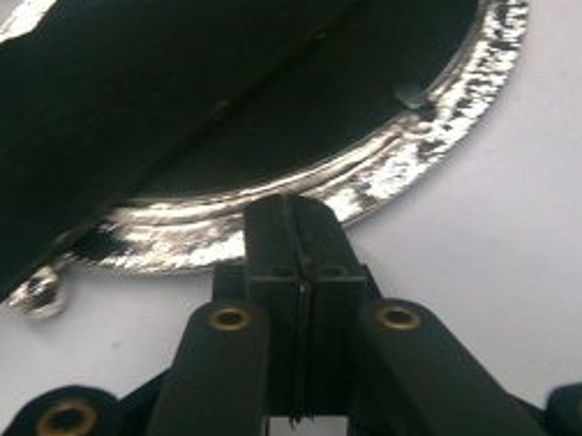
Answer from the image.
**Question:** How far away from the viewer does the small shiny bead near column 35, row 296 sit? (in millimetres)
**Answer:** I'd estimate 104 millimetres.

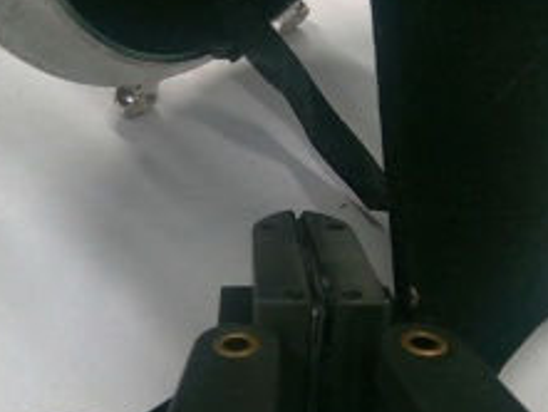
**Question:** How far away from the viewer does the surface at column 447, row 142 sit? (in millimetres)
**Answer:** I'd estimate 87 millimetres.

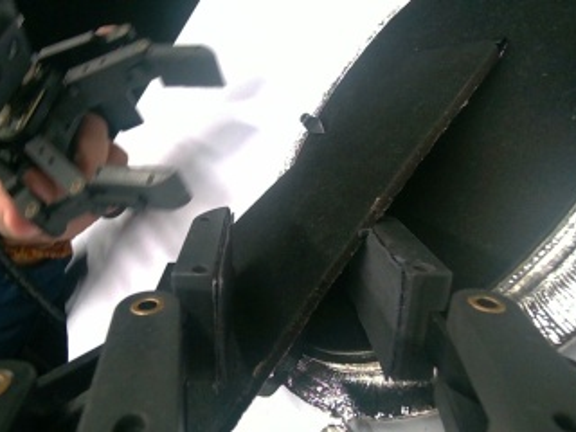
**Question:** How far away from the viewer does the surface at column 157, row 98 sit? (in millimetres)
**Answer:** I'd estimate 403 millimetres.

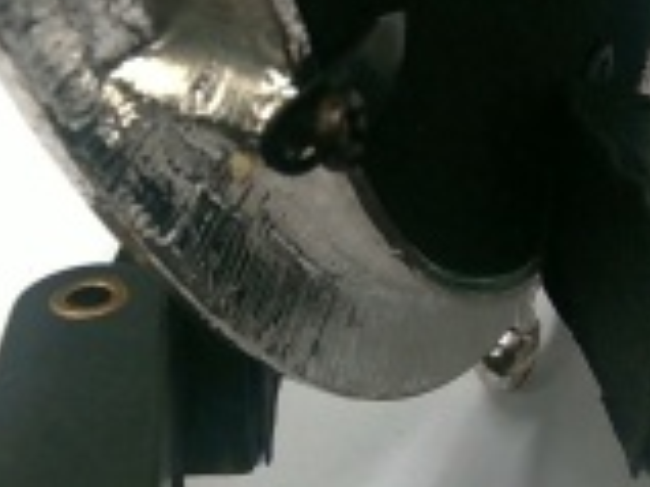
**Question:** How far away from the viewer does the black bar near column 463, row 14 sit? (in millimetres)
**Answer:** I'd estimate 82 millimetres.

